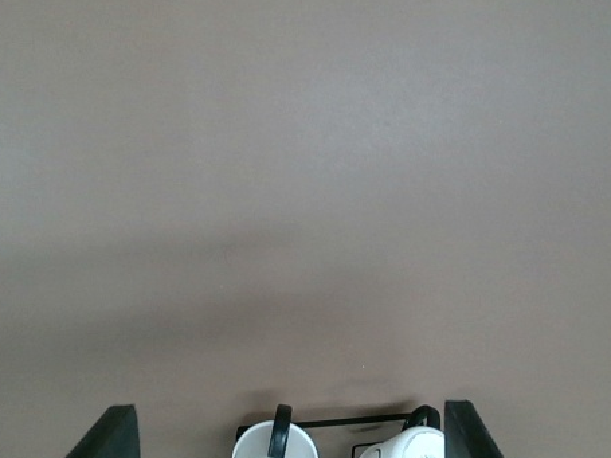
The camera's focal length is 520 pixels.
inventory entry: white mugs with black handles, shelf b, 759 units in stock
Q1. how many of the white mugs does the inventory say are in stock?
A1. the inventory lists 759 units in stock.

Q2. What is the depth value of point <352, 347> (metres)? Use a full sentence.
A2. Relative to the camera, point <352, 347> sits at a depth of 0.626 m.

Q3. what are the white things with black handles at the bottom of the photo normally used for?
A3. holding drinks

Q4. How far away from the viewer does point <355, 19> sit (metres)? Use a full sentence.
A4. Relative to the camera, point <355, 19> sits at a depth of 0.573 m.

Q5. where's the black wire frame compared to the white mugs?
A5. the black wire frame is right next to the white mugs.

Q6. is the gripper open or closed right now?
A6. the gripper is open.

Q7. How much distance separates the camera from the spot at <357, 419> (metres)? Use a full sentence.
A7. Relative to the camera, the spot at <357, 419> sits at a depth of 0.637 m.

